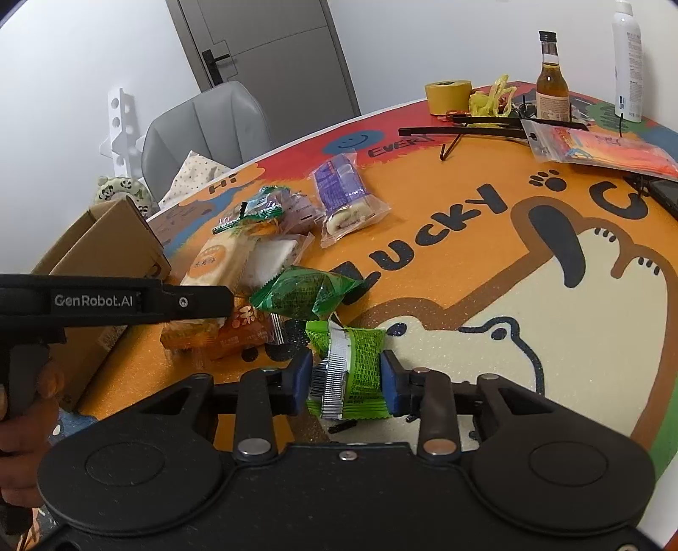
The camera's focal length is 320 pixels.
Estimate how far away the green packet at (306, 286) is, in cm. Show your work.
Physical span ~ 3.2 cm
Edge pixels: (299, 319), (310, 268)
Span in the image = sqrt((310 - 299)**2 + (319 - 268)**2) = 52 px
Distance from the camera = focal length * physical span / span in the image = 320 * 3.2 / 52 = 19.7 cm
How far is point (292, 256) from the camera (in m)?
0.244
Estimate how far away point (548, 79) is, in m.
0.302
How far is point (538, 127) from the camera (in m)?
0.303
